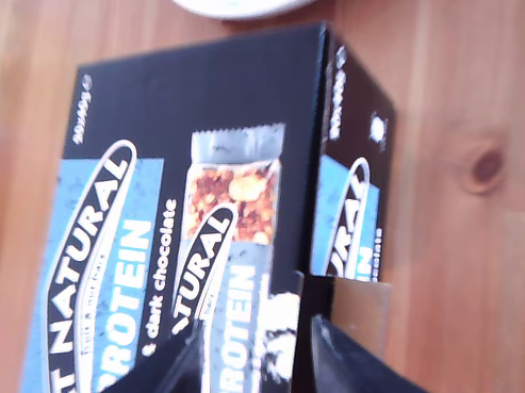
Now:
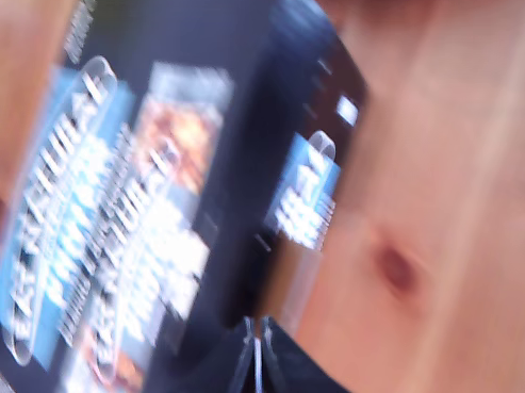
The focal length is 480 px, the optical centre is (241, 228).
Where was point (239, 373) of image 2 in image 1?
on the gripper
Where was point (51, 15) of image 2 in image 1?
[10, 124]
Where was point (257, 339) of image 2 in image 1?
on the gripper
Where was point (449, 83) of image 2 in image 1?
hidden
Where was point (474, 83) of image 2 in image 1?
hidden
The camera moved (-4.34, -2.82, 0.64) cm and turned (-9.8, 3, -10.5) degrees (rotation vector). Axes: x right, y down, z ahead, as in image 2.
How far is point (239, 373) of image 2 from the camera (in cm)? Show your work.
Same point in image 1: it moves with the camera, so can't triangulate
Depth by eye: about 9.9 cm
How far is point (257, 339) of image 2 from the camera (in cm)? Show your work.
Same point in image 1: it moves with the camera, so can't triangulate
Depth by eye: about 11.8 cm
